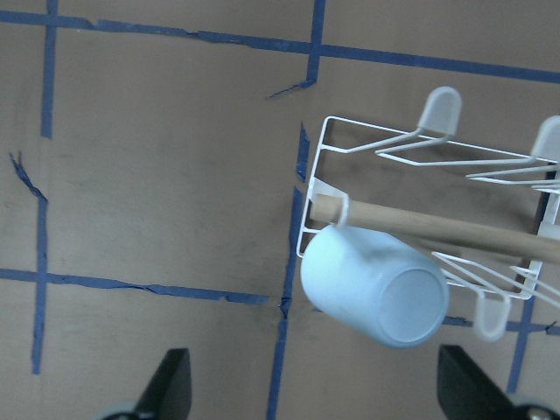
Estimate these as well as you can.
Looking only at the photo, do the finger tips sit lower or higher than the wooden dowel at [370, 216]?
lower
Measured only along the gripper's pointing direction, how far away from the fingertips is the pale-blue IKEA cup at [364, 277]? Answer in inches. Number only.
3.1
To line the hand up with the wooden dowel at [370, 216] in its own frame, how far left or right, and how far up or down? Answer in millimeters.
33 to the right, then 51 up
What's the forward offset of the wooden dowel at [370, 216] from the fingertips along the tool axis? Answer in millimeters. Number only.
51
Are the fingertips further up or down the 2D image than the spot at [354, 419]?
up
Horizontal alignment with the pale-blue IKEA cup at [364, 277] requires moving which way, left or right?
right
